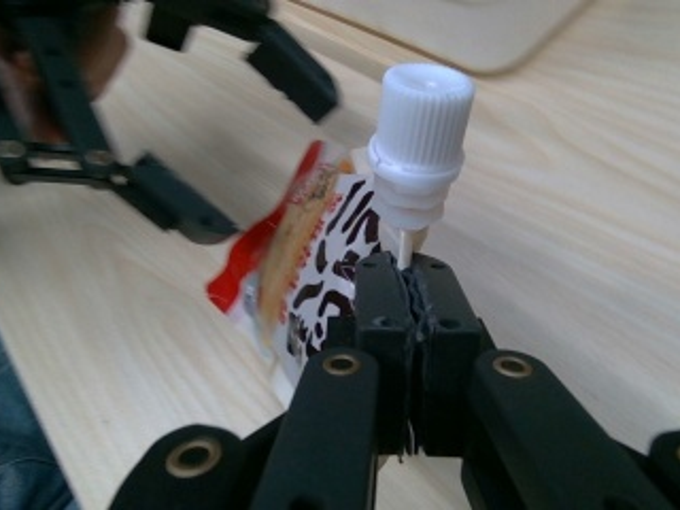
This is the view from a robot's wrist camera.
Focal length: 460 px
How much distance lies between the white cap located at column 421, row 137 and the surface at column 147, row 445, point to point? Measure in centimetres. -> 18 cm
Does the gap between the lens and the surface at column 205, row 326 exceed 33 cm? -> nope
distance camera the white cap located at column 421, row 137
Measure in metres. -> 0.08 m
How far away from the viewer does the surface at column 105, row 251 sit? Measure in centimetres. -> 26 cm
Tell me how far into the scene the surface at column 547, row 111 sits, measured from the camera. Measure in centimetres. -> 22 cm
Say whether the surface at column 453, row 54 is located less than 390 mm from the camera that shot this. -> yep
